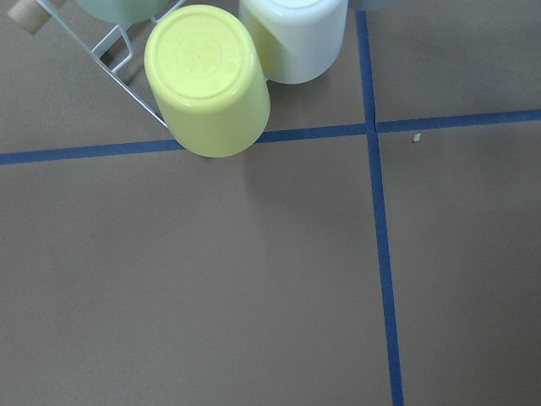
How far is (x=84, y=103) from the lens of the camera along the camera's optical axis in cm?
35.8

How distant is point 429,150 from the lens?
1.157 ft

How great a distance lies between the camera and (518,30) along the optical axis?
0.357m

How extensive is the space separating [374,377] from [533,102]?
0.284 m

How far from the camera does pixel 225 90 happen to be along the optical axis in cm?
19.9

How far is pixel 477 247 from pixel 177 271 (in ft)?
0.873

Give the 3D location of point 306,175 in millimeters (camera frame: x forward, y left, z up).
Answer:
(353, -32, 27)

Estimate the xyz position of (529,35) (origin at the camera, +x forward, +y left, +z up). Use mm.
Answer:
(357, -236, 156)

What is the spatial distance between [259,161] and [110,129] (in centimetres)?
13.9

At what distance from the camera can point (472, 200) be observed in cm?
35.0

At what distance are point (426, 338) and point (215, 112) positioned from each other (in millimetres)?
273

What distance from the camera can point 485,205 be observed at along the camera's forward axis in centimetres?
34.9

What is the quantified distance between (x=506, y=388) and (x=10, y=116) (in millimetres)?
506

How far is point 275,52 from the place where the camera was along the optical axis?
9.40 inches

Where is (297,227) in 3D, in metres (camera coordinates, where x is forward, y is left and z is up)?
(0.351, -0.024, -0.020)

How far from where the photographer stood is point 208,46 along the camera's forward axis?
199 mm

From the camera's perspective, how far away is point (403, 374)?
1.125 feet

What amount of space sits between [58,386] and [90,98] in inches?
10.20
